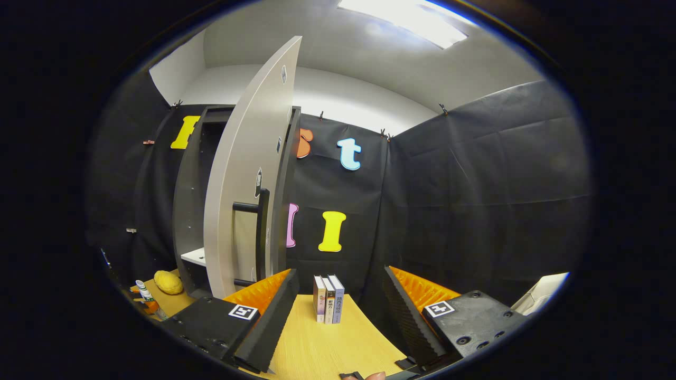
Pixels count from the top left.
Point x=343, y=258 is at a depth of 103.1 centimeters.
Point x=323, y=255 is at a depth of 99.9 centimeters.
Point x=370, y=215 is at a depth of 111.2 centimeters.
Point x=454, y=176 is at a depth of 65.4 centimeters.
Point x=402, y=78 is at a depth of 137.1 centimeters.
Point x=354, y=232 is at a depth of 107.1 centimeters.
